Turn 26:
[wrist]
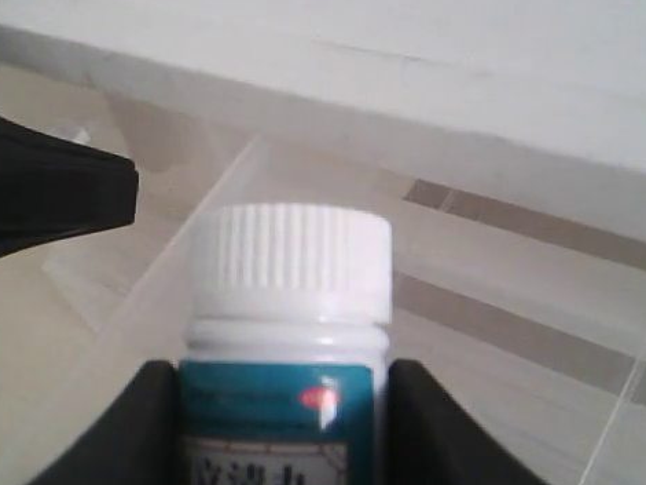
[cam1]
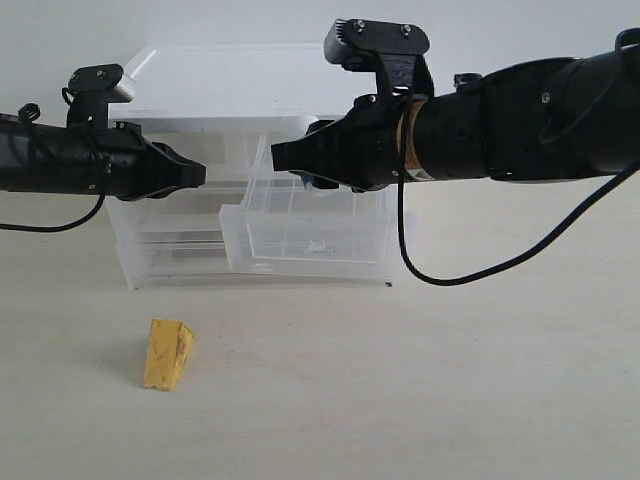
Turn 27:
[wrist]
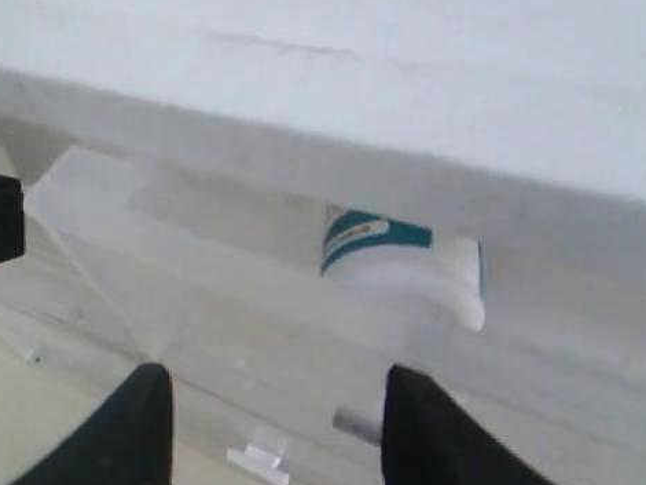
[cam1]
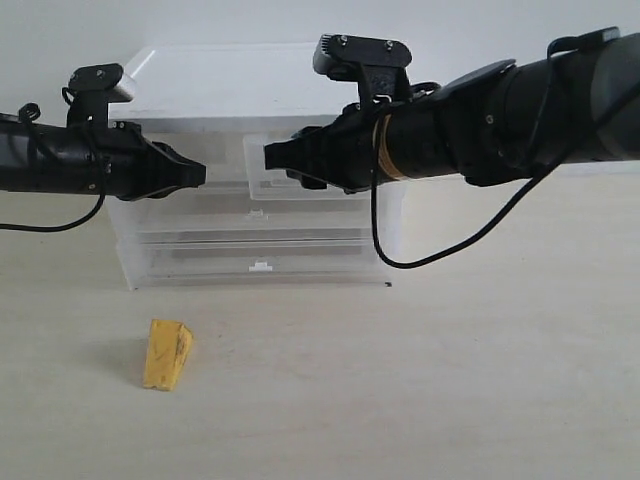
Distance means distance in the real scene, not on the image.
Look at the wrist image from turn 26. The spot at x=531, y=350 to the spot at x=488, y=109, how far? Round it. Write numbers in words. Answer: nine centimetres
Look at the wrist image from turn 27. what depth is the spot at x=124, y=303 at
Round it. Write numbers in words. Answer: twenty-five centimetres
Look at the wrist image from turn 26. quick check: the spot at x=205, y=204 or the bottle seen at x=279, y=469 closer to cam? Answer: the bottle seen at x=279, y=469
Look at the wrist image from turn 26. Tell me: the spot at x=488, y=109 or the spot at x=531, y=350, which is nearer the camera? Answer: the spot at x=488, y=109
